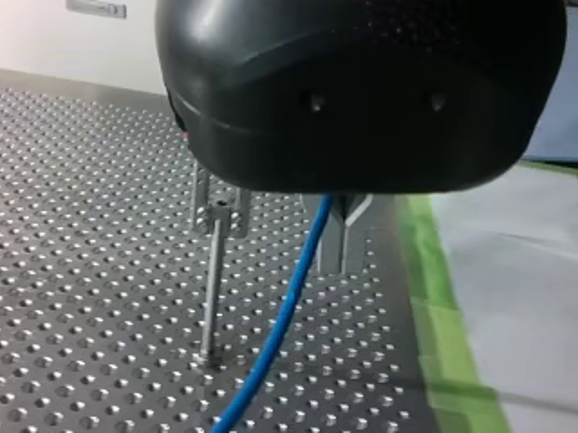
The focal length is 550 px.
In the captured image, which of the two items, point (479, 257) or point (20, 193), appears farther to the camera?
point (479, 257)

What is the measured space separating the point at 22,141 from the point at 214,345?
0.354 m

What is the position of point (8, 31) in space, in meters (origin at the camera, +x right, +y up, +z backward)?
(-0.568, 0.374, -1.139)

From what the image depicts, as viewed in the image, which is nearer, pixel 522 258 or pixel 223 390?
pixel 223 390

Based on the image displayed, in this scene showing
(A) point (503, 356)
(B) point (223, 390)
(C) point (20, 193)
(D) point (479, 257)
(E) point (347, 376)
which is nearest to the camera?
(B) point (223, 390)

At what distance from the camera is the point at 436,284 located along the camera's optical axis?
1.584 feet

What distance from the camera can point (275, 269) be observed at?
1.518 feet

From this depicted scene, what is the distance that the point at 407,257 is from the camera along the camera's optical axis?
51.2 centimetres

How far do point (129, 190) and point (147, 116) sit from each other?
0.587 ft

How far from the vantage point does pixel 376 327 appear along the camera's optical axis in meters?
0.422

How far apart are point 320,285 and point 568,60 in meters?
0.776

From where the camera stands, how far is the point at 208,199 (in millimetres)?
313

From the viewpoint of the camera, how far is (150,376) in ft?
1.145

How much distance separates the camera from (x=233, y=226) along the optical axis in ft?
1.028

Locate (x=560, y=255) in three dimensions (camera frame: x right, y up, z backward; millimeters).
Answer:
(292, -42, -586)

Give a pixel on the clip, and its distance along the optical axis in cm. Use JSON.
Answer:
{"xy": [219, 215], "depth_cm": 30.6}

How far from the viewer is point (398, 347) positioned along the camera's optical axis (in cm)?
40.6

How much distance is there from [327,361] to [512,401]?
13.2 centimetres
